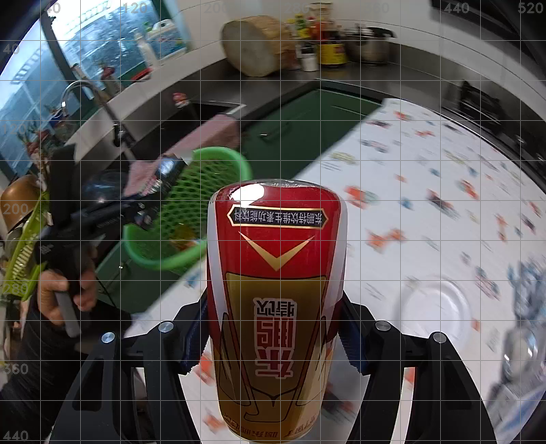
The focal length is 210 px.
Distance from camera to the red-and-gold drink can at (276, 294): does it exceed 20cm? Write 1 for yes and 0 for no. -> 0
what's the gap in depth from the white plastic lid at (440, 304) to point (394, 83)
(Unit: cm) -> Looks like 33.3cm.
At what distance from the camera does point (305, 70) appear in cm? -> The depth is 66.5cm.
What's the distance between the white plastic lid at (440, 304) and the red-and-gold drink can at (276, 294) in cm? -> Best guess: 21.2cm.
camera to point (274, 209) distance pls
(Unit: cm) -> Its depth is about 7.8cm.
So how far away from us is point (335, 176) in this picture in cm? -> 29.7cm from the camera.
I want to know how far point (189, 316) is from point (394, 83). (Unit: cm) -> About 83.1cm apart.
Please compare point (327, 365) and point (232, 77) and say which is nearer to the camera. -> Point (327, 365) is closer to the camera.
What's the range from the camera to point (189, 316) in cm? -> 8.4cm or so.
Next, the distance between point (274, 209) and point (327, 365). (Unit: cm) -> approx 7.9cm
